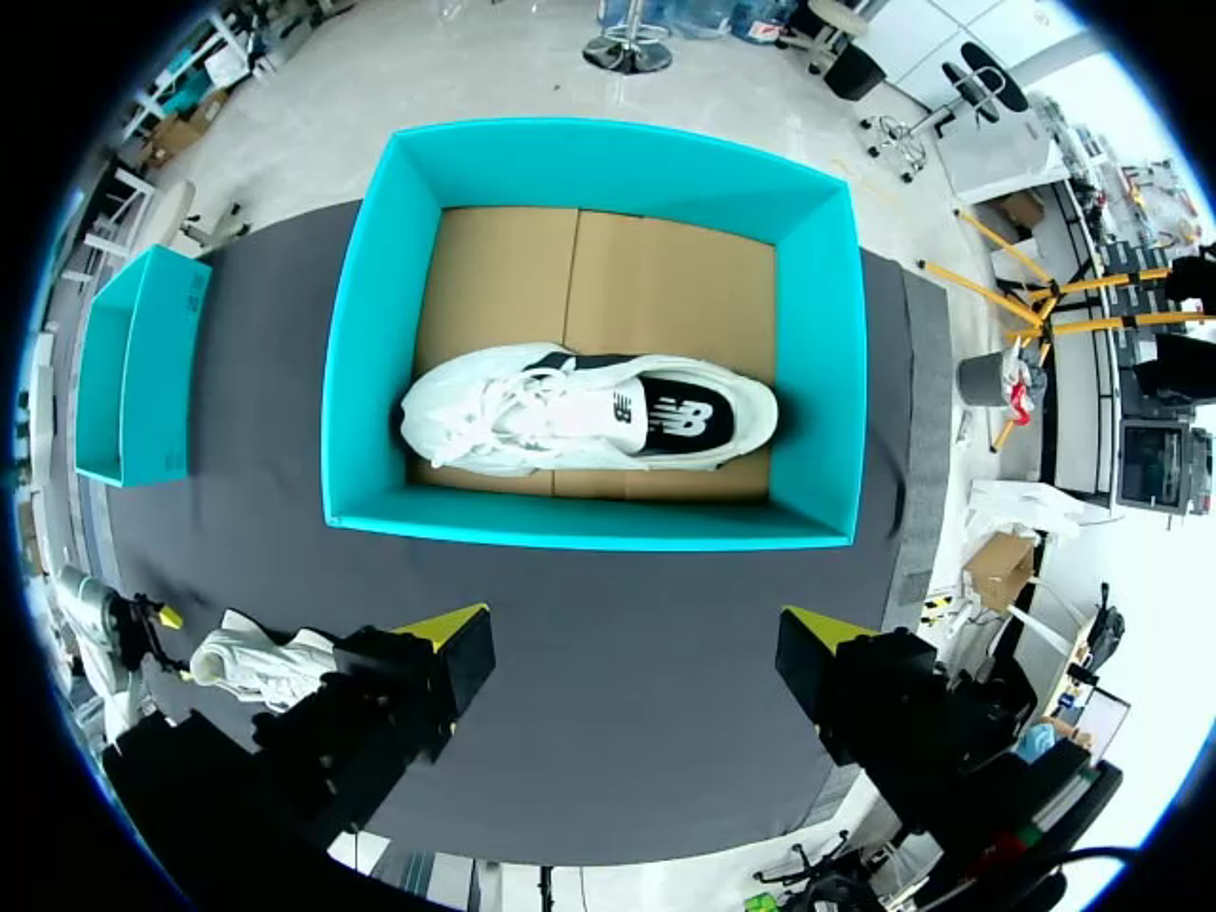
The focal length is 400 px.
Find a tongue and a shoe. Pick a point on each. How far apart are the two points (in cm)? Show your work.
Tongue: pixel (584, 413), depth ≈ 26.5 cm
Shoe: pixel (513, 409), depth ≈ 26.6 cm
Offset across the image ≈ 5.0 cm
Depth offset = 26.6 − 26.5 = 0.1 cm
Total distance = √(offset across the image² + depth offset²) = √(5.0² + 0.1²) = 5.0 cm
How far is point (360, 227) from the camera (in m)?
0.187
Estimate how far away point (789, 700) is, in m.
0.432
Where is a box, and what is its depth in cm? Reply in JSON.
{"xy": [622, 170], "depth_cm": 26.3}
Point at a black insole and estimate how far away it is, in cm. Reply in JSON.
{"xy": [690, 418], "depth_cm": 31.8}
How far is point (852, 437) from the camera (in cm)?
26.1
